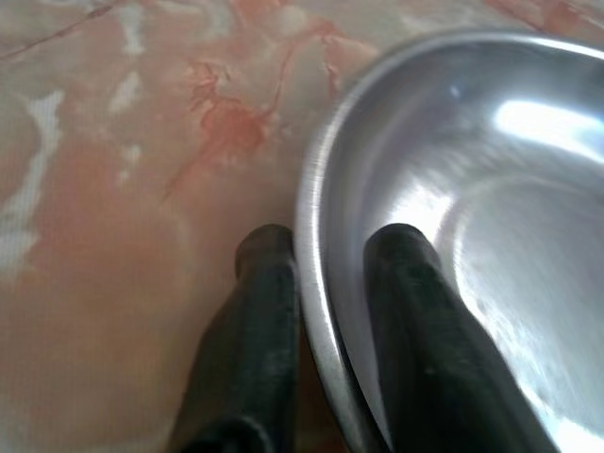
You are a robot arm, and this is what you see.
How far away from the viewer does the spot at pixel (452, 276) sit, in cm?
12.1 centimeters

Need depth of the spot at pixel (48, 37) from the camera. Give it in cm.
15.4 centimeters

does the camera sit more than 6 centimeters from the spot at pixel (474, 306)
yes

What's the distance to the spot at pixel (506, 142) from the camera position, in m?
0.157 meters

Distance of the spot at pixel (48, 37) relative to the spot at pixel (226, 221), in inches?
4.5 inches

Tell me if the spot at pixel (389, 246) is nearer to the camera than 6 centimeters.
no

